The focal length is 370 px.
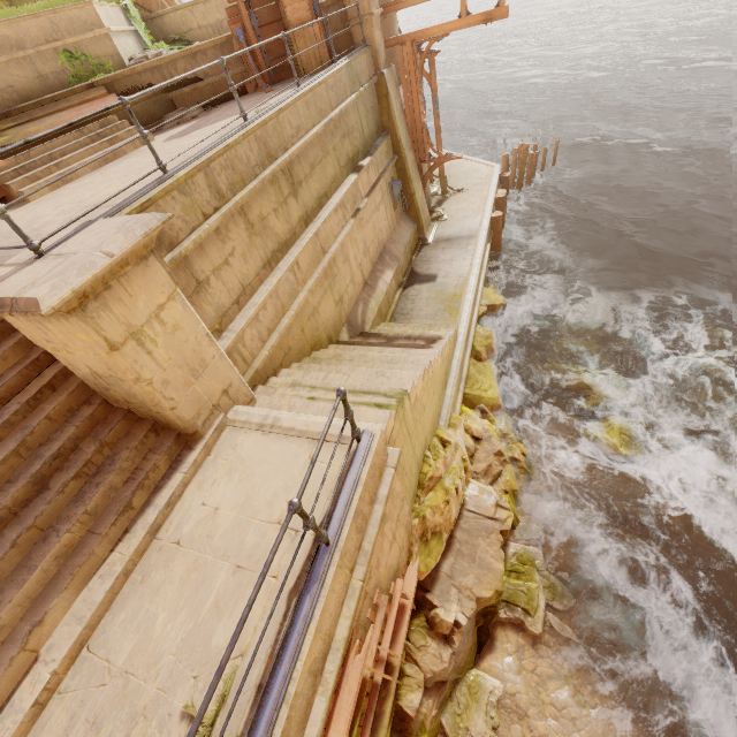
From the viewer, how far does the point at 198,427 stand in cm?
477

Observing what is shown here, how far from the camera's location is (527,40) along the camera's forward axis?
154ft

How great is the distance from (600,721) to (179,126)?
47.6ft

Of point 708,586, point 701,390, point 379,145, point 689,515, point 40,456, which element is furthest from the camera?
point 379,145

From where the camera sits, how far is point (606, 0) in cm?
5331

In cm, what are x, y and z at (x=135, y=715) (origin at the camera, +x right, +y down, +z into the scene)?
(-195, 290, 308)

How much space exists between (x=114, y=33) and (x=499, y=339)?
47.2 feet

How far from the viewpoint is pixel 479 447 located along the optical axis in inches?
347

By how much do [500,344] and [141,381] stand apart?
11287 millimetres

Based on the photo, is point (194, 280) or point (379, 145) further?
point (379, 145)

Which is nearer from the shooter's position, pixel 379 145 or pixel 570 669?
pixel 570 669

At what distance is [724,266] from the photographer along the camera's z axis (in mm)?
12805

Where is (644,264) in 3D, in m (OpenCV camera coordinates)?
(10.36, -3.92, 13.84)

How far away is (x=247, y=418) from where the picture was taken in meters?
5.06

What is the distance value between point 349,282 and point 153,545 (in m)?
7.21

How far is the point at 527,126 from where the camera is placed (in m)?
26.5

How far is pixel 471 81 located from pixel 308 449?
160 feet

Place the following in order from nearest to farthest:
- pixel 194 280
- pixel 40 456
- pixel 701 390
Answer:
pixel 40 456
pixel 194 280
pixel 701 390

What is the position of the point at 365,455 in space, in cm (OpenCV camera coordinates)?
(-3, 99, 419)

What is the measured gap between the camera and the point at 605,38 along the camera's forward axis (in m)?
38.4

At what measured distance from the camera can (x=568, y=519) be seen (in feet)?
25.8

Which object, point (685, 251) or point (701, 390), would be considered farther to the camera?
point (685, 251)

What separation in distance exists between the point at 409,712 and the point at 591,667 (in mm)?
3307
